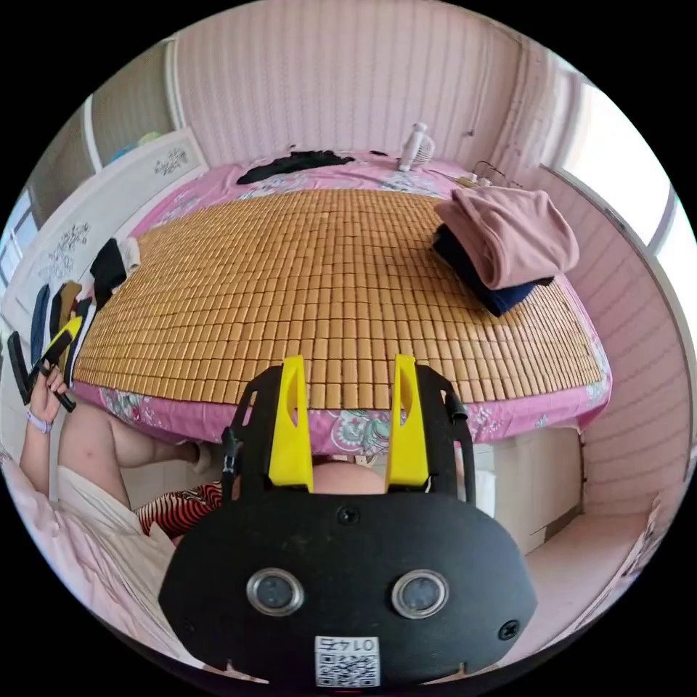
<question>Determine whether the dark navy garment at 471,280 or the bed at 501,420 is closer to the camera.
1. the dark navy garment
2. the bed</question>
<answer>2</answer>
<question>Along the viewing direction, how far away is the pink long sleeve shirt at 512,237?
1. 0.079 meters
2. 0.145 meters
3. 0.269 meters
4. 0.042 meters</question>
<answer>3</answer>
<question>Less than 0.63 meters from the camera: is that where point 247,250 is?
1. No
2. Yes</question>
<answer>2</answer>
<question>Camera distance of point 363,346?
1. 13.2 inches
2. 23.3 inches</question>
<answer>1</answer>
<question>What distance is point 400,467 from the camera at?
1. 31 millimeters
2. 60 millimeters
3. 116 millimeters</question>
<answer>2</answer>
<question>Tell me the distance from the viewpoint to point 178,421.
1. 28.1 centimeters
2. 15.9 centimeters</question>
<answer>1</answer>
